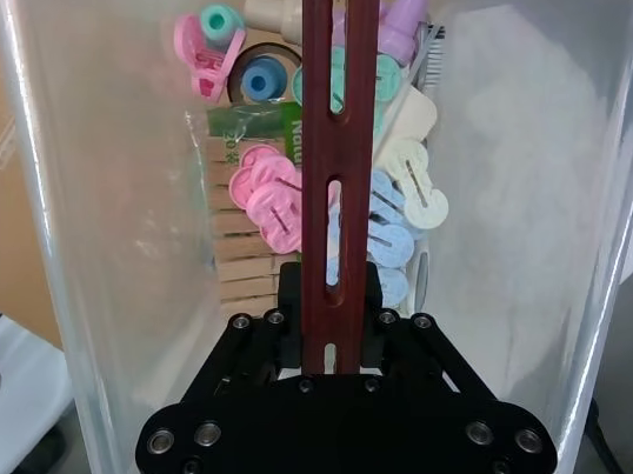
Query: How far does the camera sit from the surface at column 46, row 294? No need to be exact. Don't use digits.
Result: Four hundred sixty-eight millimetres.
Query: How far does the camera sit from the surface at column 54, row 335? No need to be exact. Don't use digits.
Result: Four hundred eighty-one millimetres.
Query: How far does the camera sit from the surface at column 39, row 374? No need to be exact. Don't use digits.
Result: Seven hundred fifty-five millimetres.
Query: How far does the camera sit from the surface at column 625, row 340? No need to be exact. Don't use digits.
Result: One thousand one hundred seventy-one millimetres.
